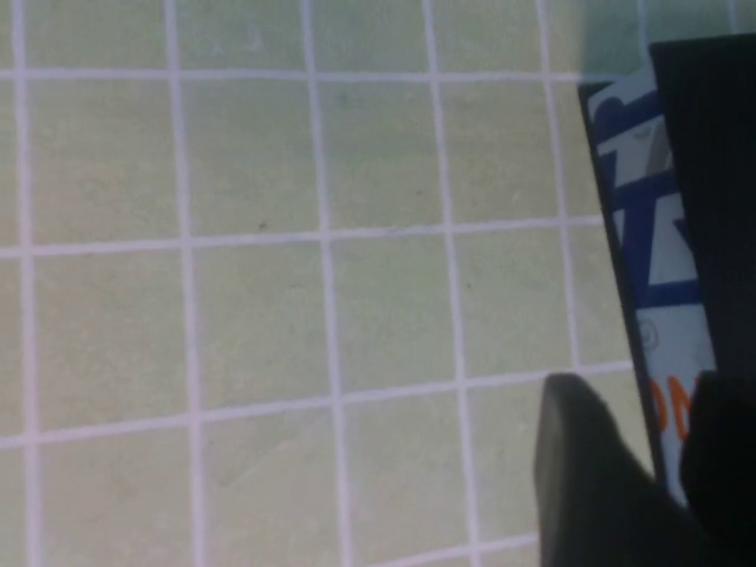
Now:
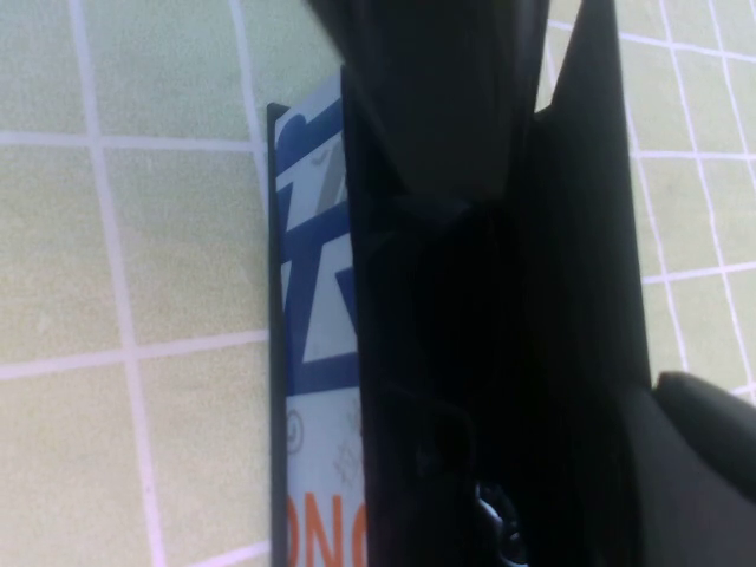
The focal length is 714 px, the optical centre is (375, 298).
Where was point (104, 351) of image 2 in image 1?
[547, 219]
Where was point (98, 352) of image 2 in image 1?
[543, 219]
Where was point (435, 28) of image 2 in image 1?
out of view
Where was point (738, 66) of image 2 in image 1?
out of view
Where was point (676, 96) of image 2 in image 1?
out of view
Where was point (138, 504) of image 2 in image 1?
[564, 320]
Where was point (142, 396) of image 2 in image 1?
[567, 250]
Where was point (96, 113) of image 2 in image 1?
[545, 57]
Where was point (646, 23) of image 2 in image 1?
out of view
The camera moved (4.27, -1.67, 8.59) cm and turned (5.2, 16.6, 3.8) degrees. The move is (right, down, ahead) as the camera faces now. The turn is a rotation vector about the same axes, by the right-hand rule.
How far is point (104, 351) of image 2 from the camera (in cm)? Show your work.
Match in image 1: (547, 219)
Lens distortion: small
Without the rotation = (547, 219) rotated by (-5.2, -16.6, -3.8) degrees = (333, 282)
Disparity in x = 333 − 104 = 229 px
Pixels from centre = 333 − 375 = -42 px
Depth = (focal length × move right − pixels from centre × move ahead) / disparity = (714 × 4.27 − (-42) × 8.59) / 229 = (3048.78 − (-360.78)) / 229 = 3409.56 / 229 = 14.9 cm
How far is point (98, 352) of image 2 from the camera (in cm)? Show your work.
Match in image 1: (543, 219)
Lens distortion: small
Without the rotation = (543, 219) rotated by (-5.2, -16.6, -3.8) degrees = (329, 282)
Disparity in x = 329 − 98 = 231 px
Pixels from centre = 329 − 375 = -46 px
Depth = (focal length × move right − pixels from centre × move ahead) / disparity = (714 × 4.27 − (-46) × 8.59) / 231 = (3048.78 − (-395.14)) / 231 = 3443.92 / 231 = 14.9 cm
